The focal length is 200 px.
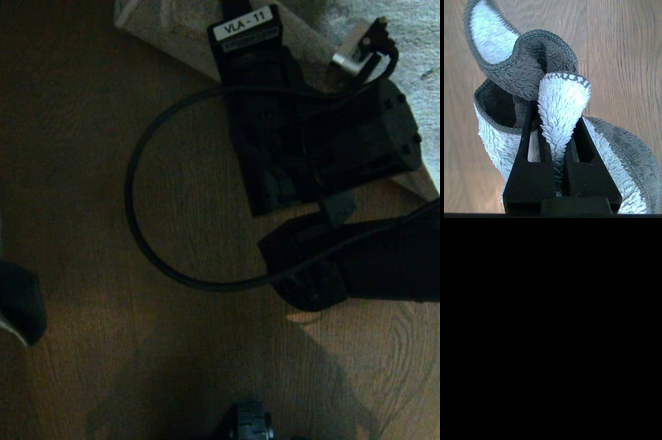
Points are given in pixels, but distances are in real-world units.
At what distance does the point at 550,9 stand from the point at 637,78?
0.610 ft

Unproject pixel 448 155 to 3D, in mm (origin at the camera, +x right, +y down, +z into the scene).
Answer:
(-190, 84, 338)

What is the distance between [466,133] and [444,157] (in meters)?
0.064

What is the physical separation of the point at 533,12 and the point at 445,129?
0.245 meters

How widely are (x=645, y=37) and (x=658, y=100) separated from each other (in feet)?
0.367

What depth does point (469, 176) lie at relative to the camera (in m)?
0.357

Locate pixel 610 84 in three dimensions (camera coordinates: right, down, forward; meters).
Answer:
(0.097, -0.041, 0.348)

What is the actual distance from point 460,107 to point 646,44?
32.8 cm

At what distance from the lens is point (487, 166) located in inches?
13.99

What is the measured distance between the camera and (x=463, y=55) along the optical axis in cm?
30.5

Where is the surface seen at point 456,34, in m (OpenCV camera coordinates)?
(-0.152, -0.117, 0.297)

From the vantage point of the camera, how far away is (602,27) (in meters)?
0.329

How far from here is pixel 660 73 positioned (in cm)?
35.6

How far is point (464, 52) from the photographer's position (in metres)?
0.305

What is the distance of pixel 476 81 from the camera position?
31.8 centimetres

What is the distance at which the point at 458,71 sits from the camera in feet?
1.013

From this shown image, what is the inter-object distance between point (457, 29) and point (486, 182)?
0.275 m

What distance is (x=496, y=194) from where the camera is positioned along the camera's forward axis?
1.226 ft
